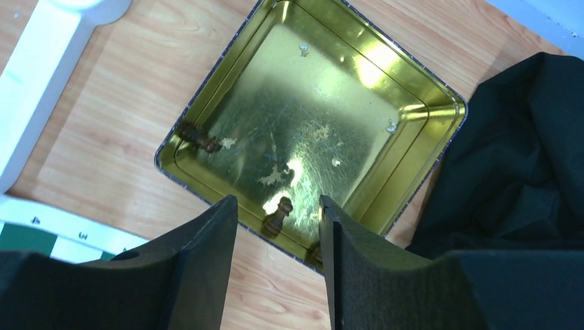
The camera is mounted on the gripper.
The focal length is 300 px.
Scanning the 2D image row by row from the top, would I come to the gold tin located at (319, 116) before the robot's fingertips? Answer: Yes.
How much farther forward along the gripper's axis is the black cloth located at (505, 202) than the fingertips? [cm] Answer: 5 cm.
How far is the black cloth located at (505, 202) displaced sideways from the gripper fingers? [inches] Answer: 7 in right.
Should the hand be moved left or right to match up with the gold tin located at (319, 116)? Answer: Right.
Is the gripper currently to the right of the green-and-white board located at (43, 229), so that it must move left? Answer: Yes.
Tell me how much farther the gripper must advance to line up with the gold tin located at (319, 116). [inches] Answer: 5 in.
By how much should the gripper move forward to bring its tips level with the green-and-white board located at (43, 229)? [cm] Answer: 3 cm.
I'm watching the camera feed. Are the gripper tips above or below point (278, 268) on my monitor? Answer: Above.
